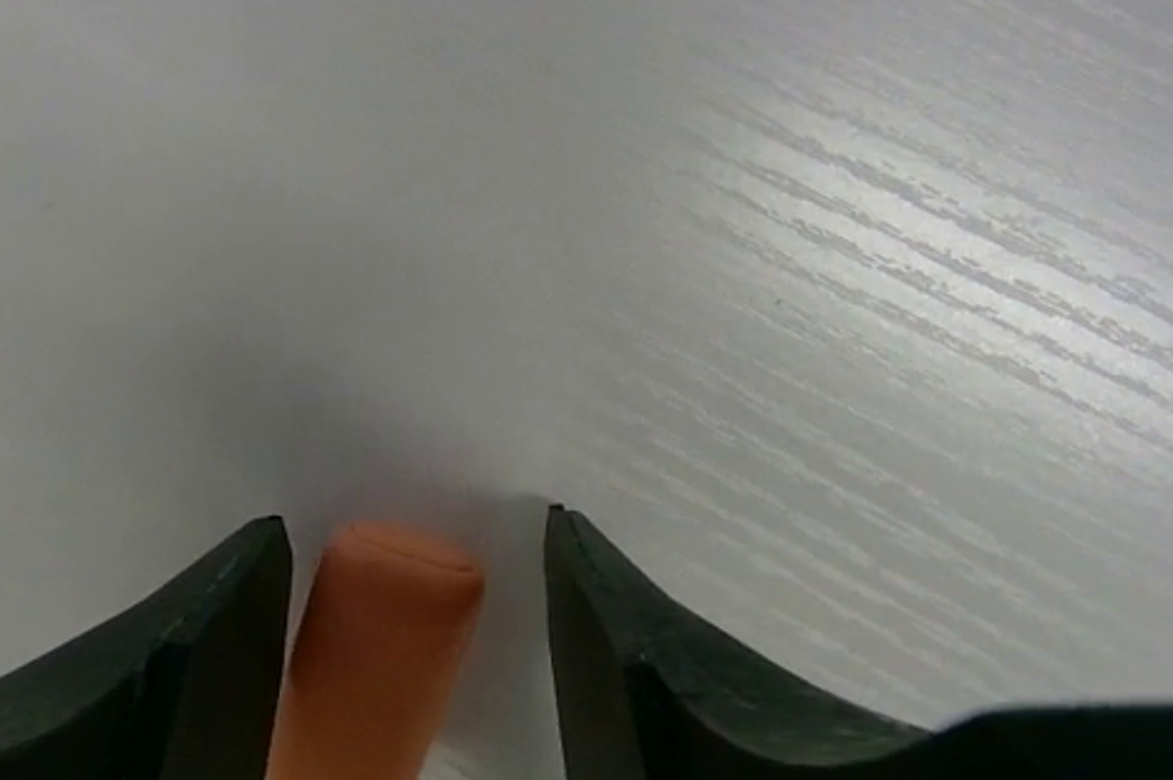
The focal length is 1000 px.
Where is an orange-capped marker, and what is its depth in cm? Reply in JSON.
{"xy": [386, 627], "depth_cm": 13.7}
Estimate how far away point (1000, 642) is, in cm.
14.6
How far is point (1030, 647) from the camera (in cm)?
14.6
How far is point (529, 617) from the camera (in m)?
0.151
